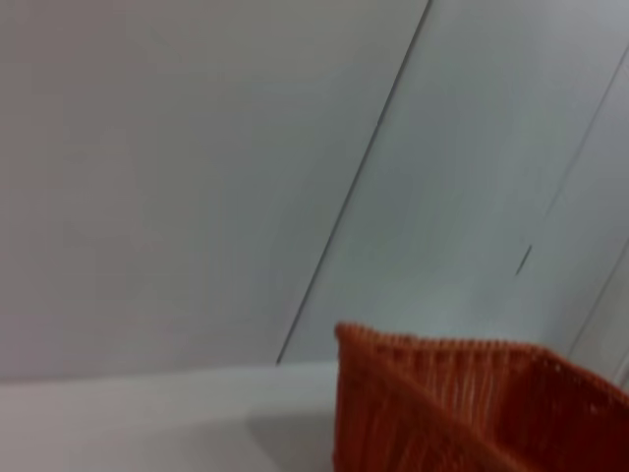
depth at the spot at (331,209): 46.2 centimeters
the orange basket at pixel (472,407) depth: 47.8 centimeters
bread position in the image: not found
